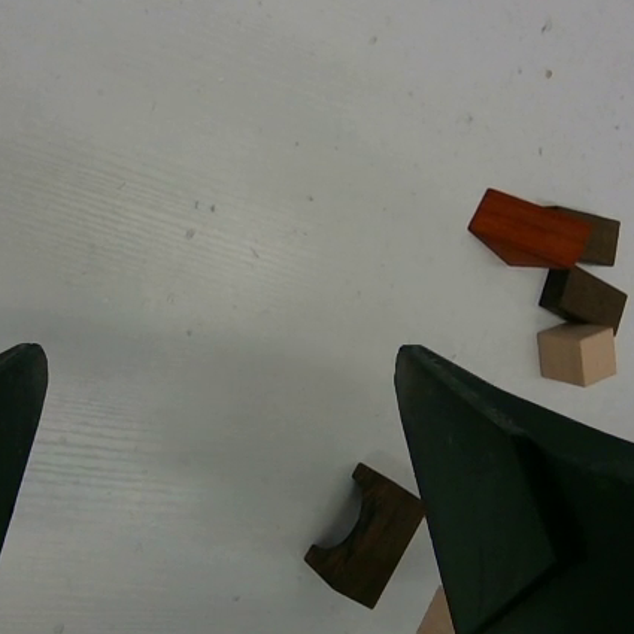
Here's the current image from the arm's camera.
**If the photo is trimmed a little at a time from the top, which of the reddish wedge at pixel (528, 230) or the tan cube at pixel (576, 354) gets cut off first?**
the reddish wedge

**If someone who confuses left with right were asked to point at the object on the left here, which would they point at, the dark arch at pixel (364, 536) or the reddish wedge at pixel (528, 230)?**
the reddish wedge

**Suppose a tracker confused the two and placed the tan cube at pixel (576, 354) at the dark arch at pixel (364, 536)'s location. In the image, is its error toward the right or left?**
left

**If the gripper moved a little to the left in this view, would it get closer to the tan cube at pixel (576, 354)?**
no

